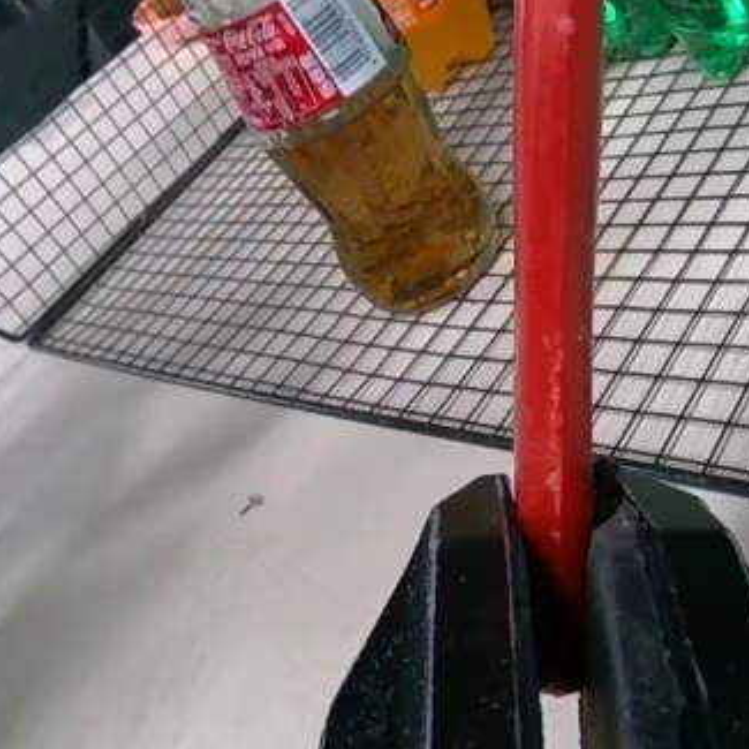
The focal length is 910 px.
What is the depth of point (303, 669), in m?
0.23
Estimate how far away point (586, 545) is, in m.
0.09
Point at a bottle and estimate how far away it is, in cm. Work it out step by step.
Location: (312, 61)
Edge pixels: (240, 111), (390, 30)
Span in pixels = sqrt((390 - 240)^2 + (111 - 30)^2) = 170 px
True span: about 5.0 cm
Depth = focal length * true span / span in pixels = 910 * 5.0 / 170 = 26.8 cm
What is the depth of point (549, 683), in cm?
8.6
